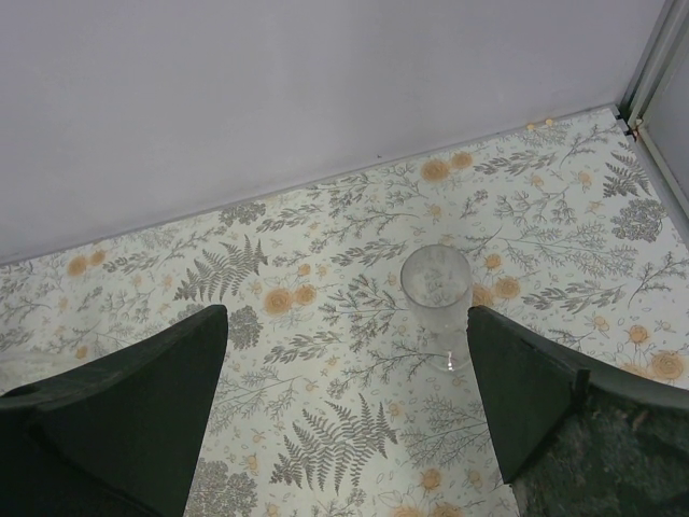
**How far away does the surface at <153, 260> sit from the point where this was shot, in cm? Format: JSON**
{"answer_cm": 67.5}

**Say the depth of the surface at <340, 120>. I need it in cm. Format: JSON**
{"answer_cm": 56.5}

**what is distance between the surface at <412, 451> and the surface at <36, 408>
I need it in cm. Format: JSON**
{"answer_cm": 46.0}

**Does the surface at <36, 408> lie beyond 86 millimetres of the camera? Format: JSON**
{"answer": false}

